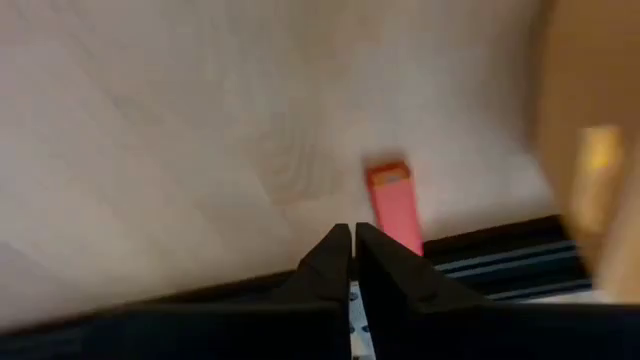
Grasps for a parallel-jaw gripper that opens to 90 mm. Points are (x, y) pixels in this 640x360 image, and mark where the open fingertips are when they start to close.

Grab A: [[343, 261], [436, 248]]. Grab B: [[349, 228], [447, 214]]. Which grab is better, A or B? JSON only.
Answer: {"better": "B", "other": "misses"}

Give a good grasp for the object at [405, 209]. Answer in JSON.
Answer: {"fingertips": [[356, 214], [431, 200]]}

